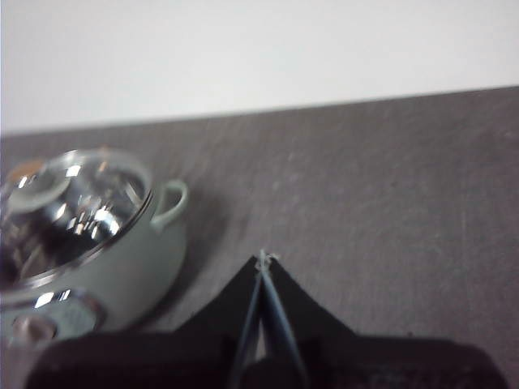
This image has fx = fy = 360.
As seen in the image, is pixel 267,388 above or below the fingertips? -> Below
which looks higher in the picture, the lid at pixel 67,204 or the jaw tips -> The lid at pixel 67,204
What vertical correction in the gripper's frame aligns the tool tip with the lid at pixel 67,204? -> 11.9 cm down
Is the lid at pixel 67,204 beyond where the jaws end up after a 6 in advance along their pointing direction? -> Yes
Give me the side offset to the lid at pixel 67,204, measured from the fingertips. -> 26.4 cm left
